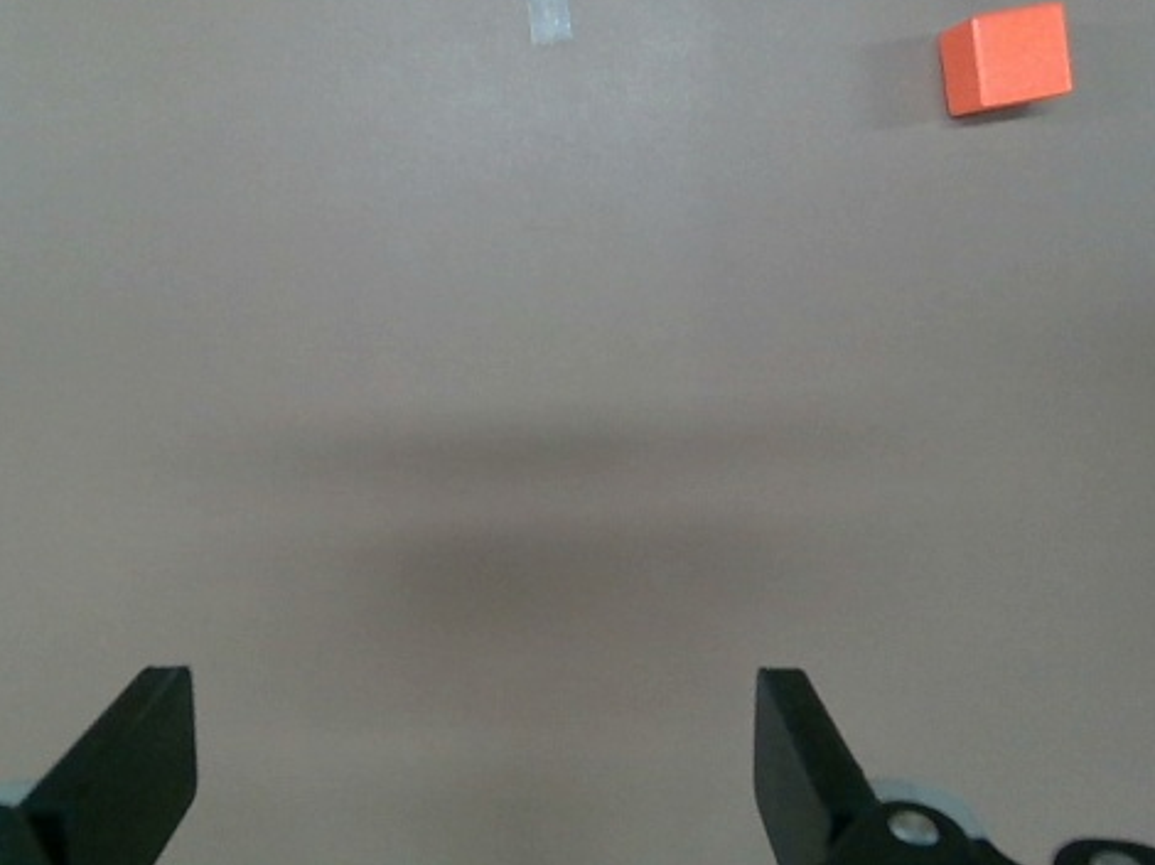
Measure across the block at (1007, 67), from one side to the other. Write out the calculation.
Actual size ≈ 5.1 cm
Edge pixels: (997, 13), (1015, 105)
Size in pixels = √((1015 − 997)² + (105 − 13)²) = 94 px
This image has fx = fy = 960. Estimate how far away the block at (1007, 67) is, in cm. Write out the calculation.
Depth = focal length × actual size ÷ size in pixels = 960 × 5.1 ÷ 94 = 52.1 cm
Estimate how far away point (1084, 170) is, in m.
0.568
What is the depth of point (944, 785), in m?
0.618
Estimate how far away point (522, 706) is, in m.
0.620
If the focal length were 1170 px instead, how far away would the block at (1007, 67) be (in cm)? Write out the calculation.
Depth = focal length × actual size ÷ size in pixels = 1170 × 5.1 ÷ 94 = 63.5 cm
